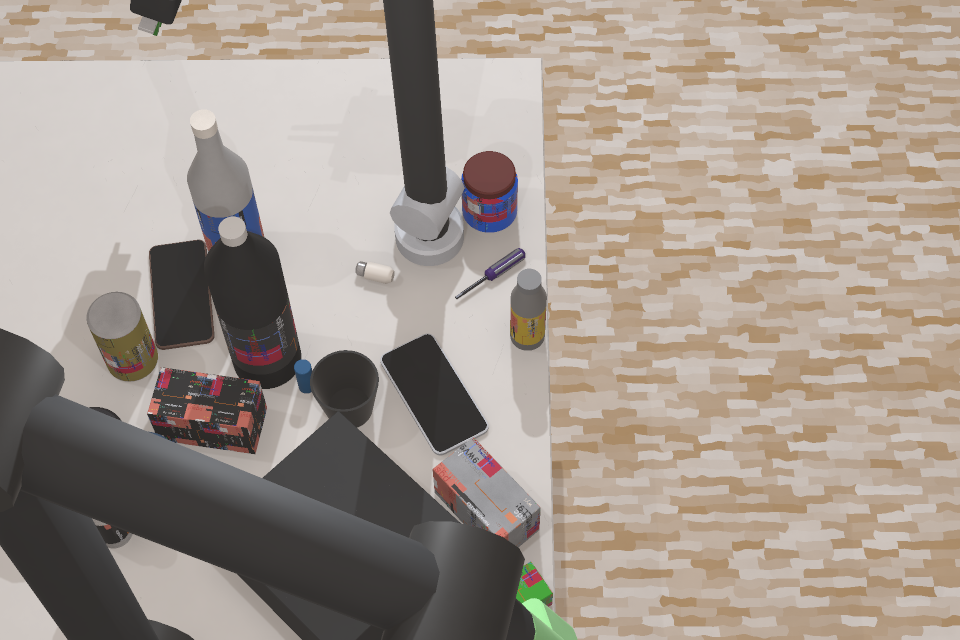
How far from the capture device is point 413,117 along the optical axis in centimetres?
185.4

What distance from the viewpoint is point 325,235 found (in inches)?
84.05

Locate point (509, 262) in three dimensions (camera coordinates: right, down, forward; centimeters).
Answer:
(3.9, -7.6, 209.2)

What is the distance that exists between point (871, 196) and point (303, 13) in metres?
1.18

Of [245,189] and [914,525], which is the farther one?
[914,525]

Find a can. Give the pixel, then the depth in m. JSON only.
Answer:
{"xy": [122, 336], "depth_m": 1.928}

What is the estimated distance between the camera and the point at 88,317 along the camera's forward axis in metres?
1.94

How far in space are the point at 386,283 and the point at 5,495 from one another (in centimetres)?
100.3

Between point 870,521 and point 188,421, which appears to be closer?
point 188,421

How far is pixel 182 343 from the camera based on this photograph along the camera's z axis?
2.05m

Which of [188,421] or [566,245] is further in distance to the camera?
[566,245]

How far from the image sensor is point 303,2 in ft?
10.62

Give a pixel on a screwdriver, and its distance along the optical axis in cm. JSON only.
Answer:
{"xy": [498, 268], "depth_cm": 208.8}

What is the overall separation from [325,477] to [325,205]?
1.480ft

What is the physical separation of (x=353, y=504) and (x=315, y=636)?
0.530 feet

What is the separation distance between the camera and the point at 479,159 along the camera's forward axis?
2.08 metres

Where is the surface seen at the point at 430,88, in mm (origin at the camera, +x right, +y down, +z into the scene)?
(-56, -264, 1817)

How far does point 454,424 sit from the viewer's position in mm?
1987

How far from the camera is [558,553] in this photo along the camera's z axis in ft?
8.70
